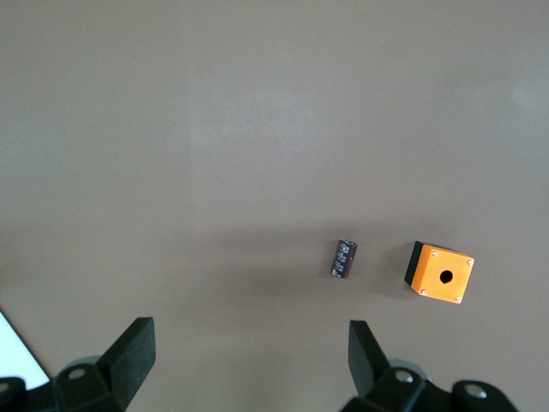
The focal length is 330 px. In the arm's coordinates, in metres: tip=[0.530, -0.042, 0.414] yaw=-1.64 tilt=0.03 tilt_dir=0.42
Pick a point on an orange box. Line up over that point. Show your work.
Orange box: pixel (440, 272)
Spot straight below the gripper: (271, 220)
Error right in the image ~ 0.266 m
Error up in the image ~ -0.077 m
Image right, in the arm's axes = (cos(yaw), sin(yaw)) = (cos(-1.64), sin(-1.64)) = (-0.069, -0.998)
Image up, in the arm's axes = (-sin(yaw), cos(yaw)) = (0.998, -0.069)
Move = error right * image right + error up * image up = 0.266 * (-0.069, -0.998) + (-0.077) * (0.998, -0.069) = (-0.095, -0.260) m
New position = tip + move = (0.530, -0.042) + (-0.095, -0.260) = (0.435, -0.302) m
Length of the move = sqrt((-0.095)**2 + (-0.260)**2) = 0.277 m
Lined up already (within 0.02 m)? 0.277 >= 0.02, so no
